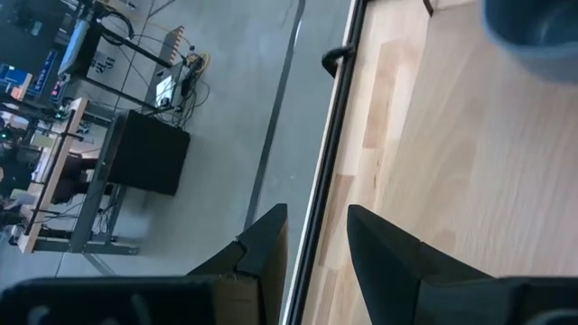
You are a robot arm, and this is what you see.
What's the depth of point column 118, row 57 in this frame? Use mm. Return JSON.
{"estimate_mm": 4182}
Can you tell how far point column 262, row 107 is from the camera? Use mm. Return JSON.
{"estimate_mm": 2199}
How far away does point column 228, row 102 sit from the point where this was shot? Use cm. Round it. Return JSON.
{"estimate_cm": 254}
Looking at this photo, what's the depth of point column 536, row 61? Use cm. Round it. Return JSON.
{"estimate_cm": 19}
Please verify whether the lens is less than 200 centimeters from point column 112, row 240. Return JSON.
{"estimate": false}
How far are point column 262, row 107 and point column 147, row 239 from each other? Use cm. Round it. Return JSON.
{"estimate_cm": 170}
